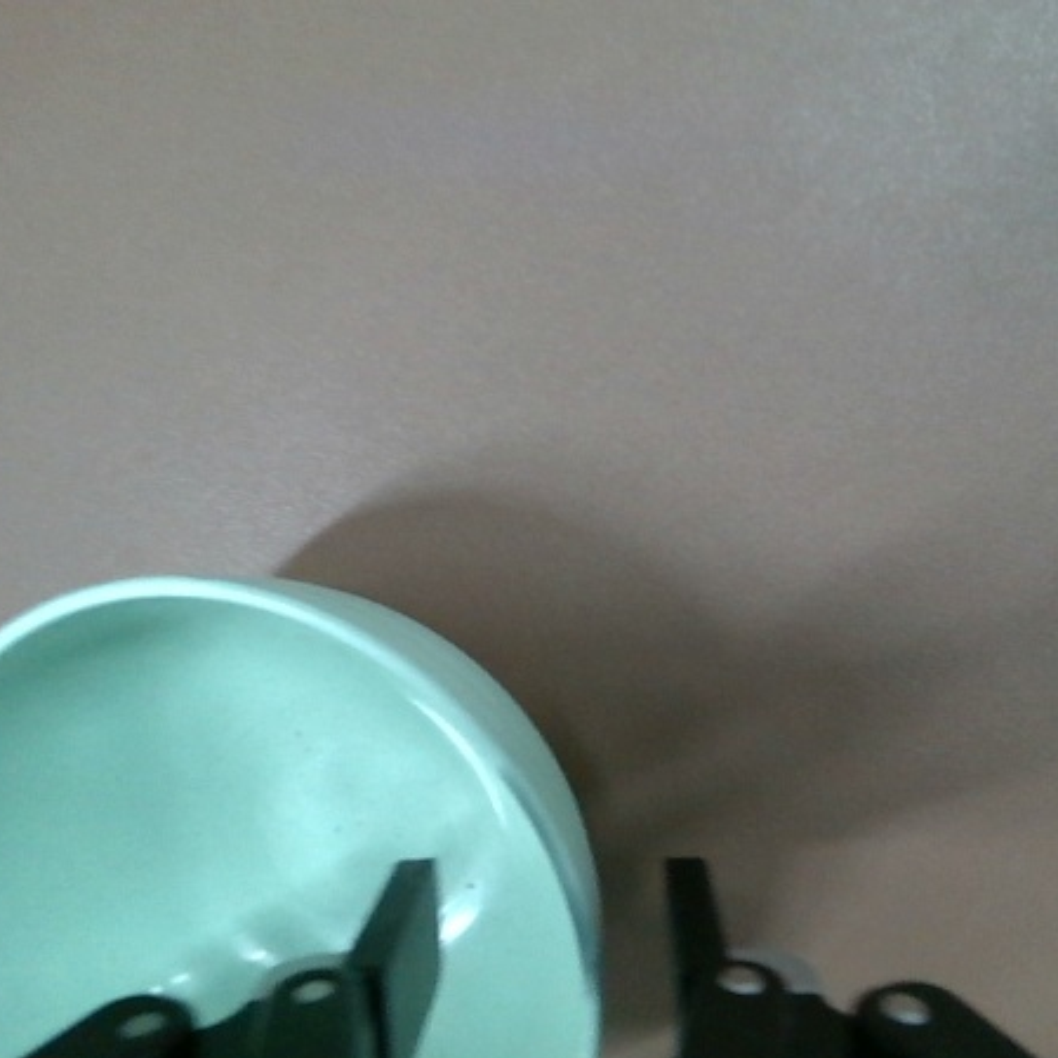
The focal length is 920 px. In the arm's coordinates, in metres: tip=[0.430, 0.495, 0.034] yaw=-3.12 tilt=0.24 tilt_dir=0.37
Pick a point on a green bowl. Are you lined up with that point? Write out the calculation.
Green bowl: pixel (168, 788)
Spot straight below the gripper: (595, 816)
Gap right in the picture: about -0.086 m
Gap up in the picture: about 0.011 m
Picture right, in the arm's axes = (cos(yaw), sin(yaw)) = (cos(-3.12), sin(-3.12)) = (-1.000, -0.022)
Picture up, in the arm's axes = (-sin(yaw), cos(yaw)) = (0.022, -1.000)
Move = gap right * picture right + gap up * picture up = -0.086 * (-1.000, -0.022) + 0.011 * (0.022, -1.000) = (0.086, -0.009) m
Goal = tip + move = (0.430, 0.495) + (0.086, -0.009) = (0.516, 0.486) m
Length of the move = sqrt(0.086^2 + (-0.009)^2) = 0.086 m
Lined up (within 0.02 m)? 0.086 >= 0.02, so no
